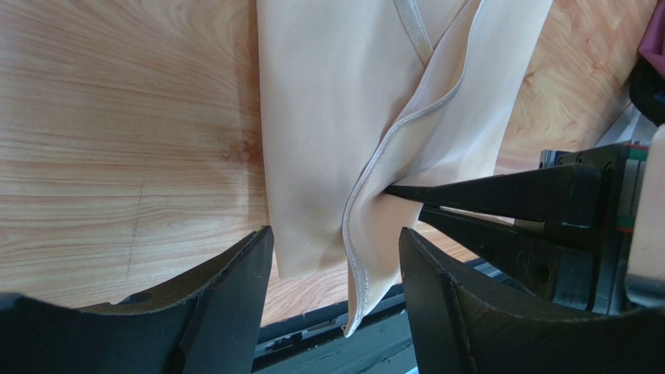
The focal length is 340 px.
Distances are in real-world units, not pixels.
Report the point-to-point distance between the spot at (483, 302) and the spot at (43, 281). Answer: 150 mm
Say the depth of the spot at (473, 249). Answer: 166 mm
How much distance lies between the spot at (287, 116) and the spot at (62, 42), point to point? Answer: 80 mm
